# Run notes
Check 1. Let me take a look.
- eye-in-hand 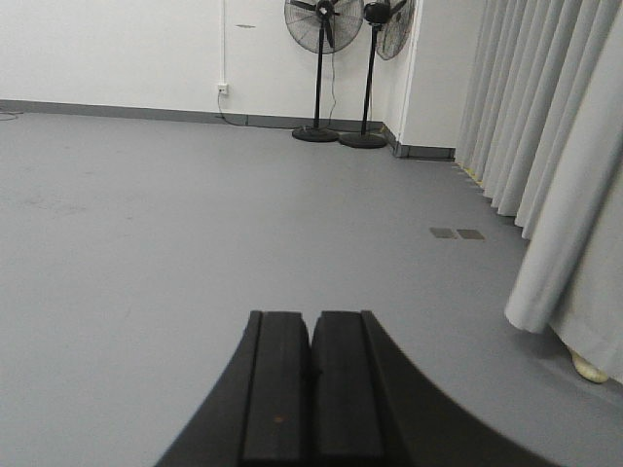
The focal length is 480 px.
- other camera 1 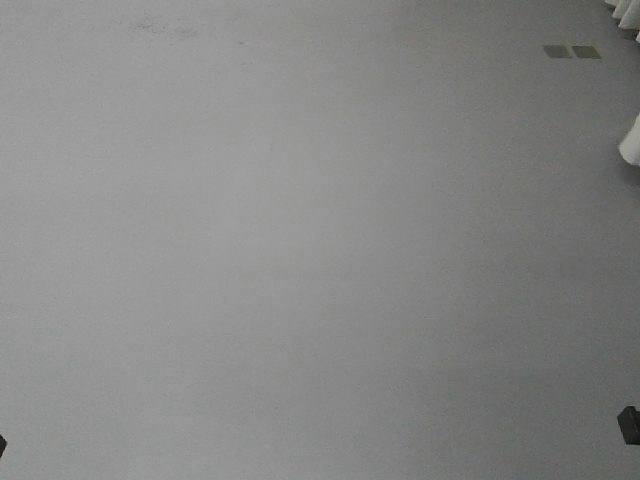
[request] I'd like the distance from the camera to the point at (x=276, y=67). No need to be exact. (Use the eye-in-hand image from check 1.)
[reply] about 3.9 metres
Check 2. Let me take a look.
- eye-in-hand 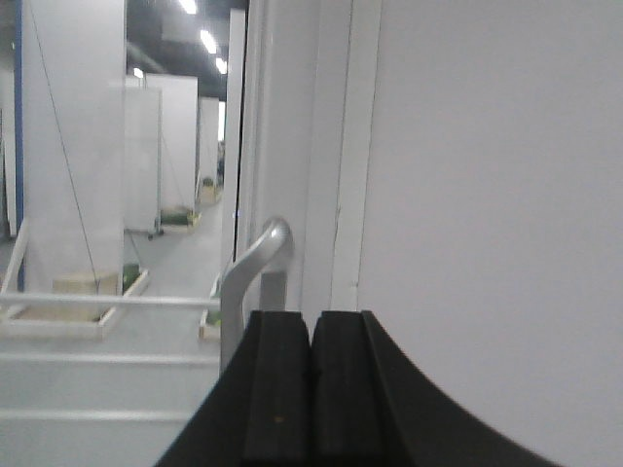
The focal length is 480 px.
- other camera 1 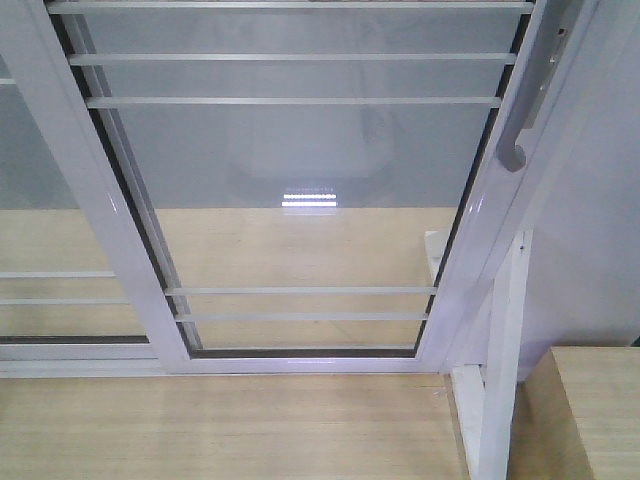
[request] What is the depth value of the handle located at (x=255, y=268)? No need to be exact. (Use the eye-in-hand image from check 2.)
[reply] about 0.5 metres
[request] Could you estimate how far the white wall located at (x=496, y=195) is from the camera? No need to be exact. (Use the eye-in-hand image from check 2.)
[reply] about 0.5 metres
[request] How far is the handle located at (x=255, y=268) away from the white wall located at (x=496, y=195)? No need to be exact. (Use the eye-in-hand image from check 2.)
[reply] about 0.3 metres
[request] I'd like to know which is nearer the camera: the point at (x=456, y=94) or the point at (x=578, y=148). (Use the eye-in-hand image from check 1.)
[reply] the point at (x=578, y=148)
